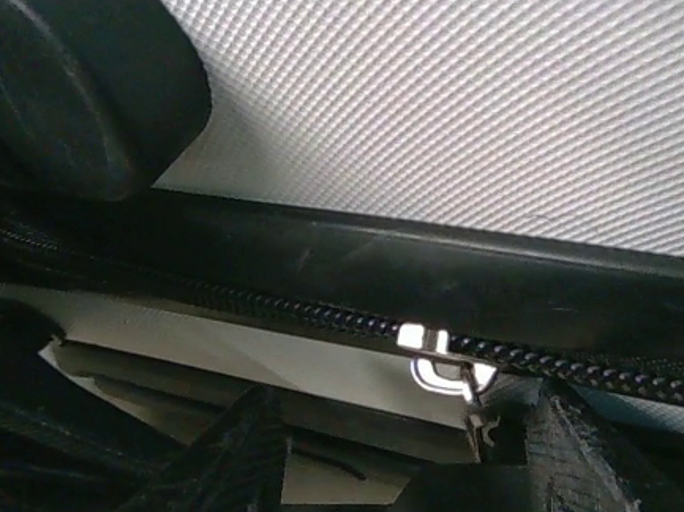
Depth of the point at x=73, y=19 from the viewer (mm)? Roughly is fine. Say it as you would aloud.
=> Sixty-one millimetres.
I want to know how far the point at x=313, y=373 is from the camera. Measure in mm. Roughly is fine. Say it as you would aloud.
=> One hundred thirty-five millimetres.
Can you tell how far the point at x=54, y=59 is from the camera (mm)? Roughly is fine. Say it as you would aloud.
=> Sixty-two millimetres.
